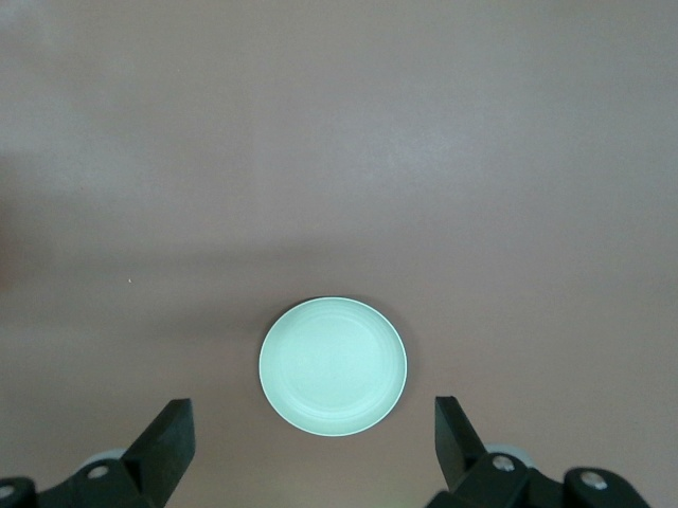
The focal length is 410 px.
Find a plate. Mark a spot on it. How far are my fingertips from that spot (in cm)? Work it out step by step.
Where the fingertips would meet: pixel (314, 404), depth ≈ 16.4 cm
Plate: pixel (333, 360), depth ≈ 63.6 cm
Ahead = object depth - fingertip depth = 63.6 - 16.4 = 47.2 cm
Right of the fingertips ≈ -0.2 cm
Down from the fingertips ≈ 10.3 cm
Distance = sqrt(ahead^2 + right^2 + down^2) = sqrt(47.2^2 + (-0.2)^2 + 10.3^2) = 48.3 cm
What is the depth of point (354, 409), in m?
0.647
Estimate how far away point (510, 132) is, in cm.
58.3
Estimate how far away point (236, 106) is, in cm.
58.1
